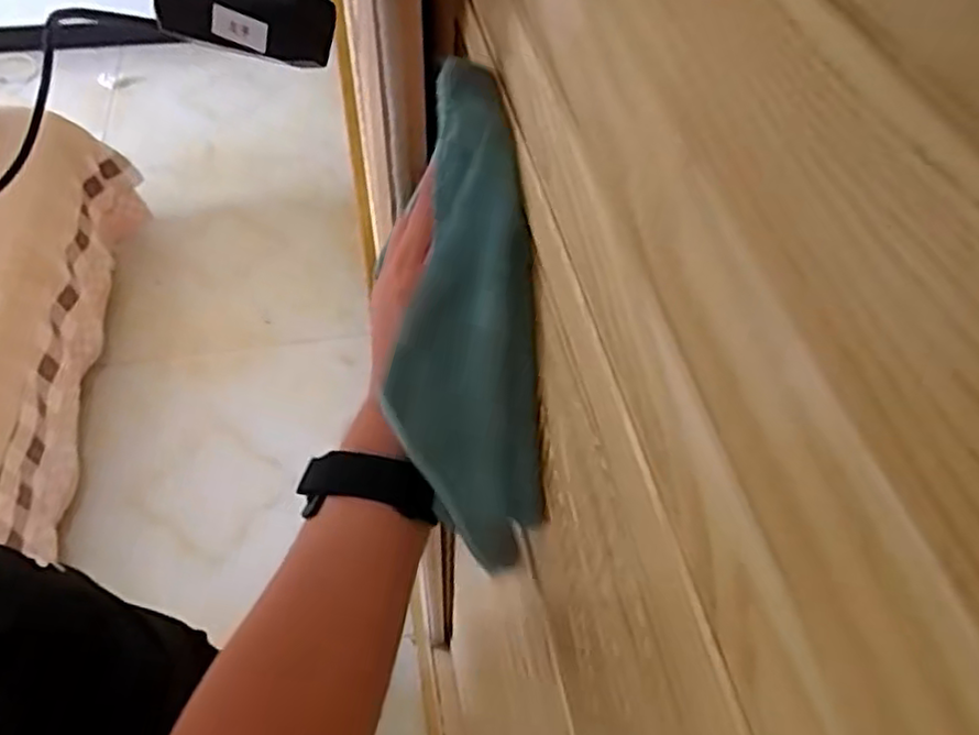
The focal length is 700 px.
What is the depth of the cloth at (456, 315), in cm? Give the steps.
Opposite edges: (456, 56), (479, 564)
Physical span ~ 23.8 cm
Apparent span = sqrt((479 - 456)**2 + (564 - 56)**2) = 509 px
Depth = focal length * physical span / apparent span = 700 * 23.8 / 509 = 32.7 cm
